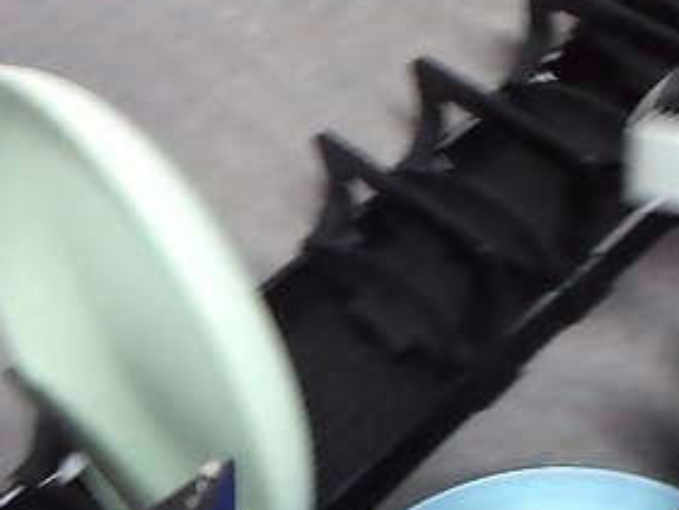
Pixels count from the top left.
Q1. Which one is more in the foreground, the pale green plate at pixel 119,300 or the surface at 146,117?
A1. the pale green plate at pixel 119,300

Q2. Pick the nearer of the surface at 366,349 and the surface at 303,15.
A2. the surface at 366,349

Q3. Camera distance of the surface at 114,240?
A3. 39.2 cm

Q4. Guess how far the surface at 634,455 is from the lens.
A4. 42.2 cm

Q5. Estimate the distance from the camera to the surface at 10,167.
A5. 41.5 cm

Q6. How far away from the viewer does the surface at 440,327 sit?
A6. 45.3 cm

